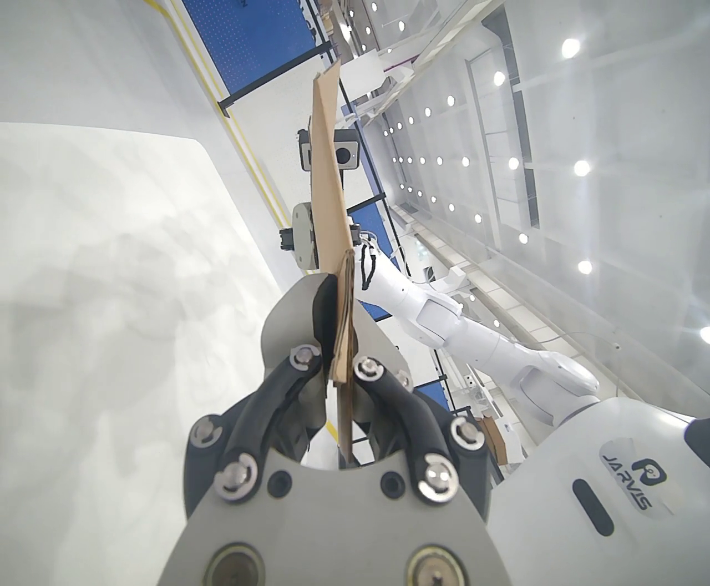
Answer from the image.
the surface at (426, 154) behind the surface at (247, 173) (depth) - 3.79 m.
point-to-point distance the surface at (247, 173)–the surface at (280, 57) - 1.09 m.
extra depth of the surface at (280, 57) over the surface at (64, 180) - 2.09 m.
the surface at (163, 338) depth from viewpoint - 0.29 m.
